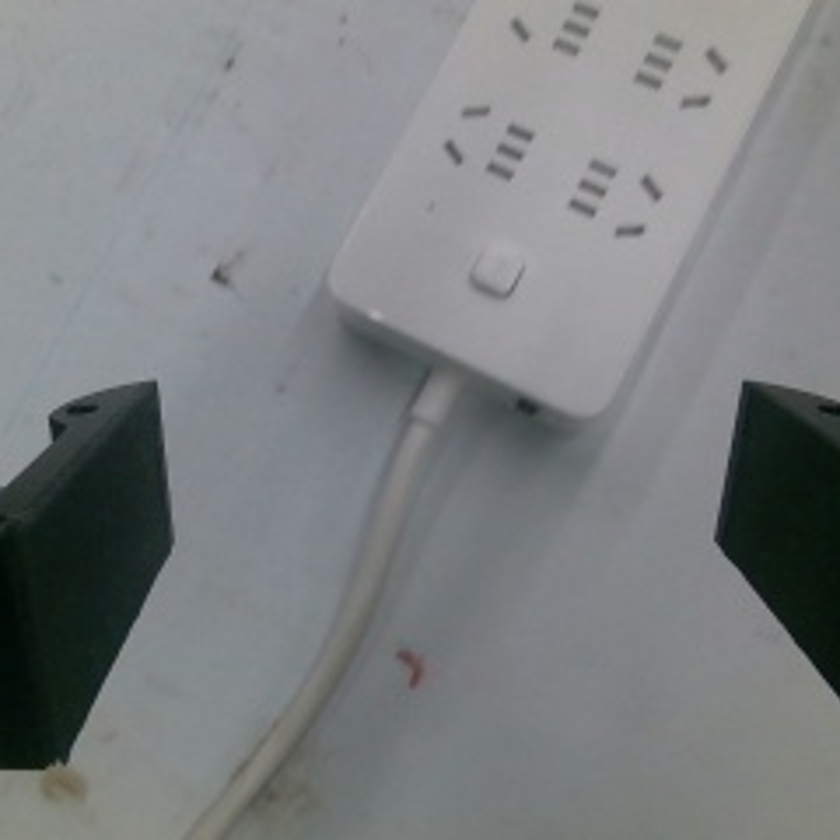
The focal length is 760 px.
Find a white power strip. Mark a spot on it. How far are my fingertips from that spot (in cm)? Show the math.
Where the fingertips would meet: at (443, 470), depth ≈ 11.4 cm
White power strip: at (540, 201), depth ≈ 21.0 cm
Forward = object depth - fingertip depth = 21.0 - 11.4 = 9.6 cm
Right of the fingertips ≈ 3.5 cm
Down from the fingertips ≈ -6.8 cm
Straight-line distance = √(forward² + right² + down²) = √(9.6² + 3.5² + (-6.8)²) = 12.3 cm
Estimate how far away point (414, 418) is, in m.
0.22
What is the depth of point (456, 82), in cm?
21.8
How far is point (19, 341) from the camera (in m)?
0.25
